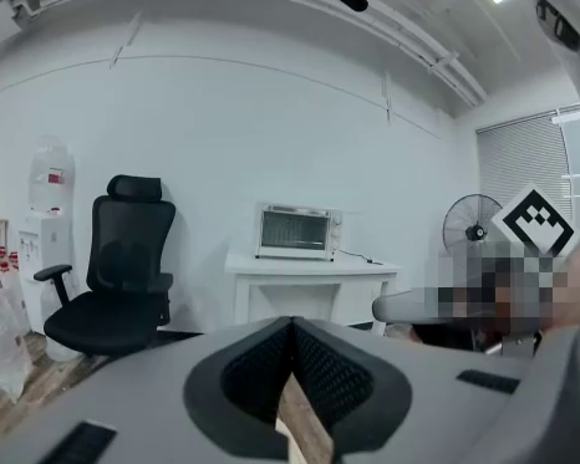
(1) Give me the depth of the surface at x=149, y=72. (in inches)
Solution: The surface at x=149, y=72 sits about 35.1 in away.
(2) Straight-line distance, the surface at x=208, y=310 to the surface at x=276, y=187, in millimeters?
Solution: Somewhere around 967 mm.
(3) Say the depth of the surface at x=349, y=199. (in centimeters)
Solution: Depth: 141.0 cm.
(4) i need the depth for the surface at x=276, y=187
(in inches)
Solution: About 48.8 in.
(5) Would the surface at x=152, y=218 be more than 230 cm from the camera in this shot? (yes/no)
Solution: No.
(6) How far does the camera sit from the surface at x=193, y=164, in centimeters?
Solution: Somewhere near 106.9 cm.
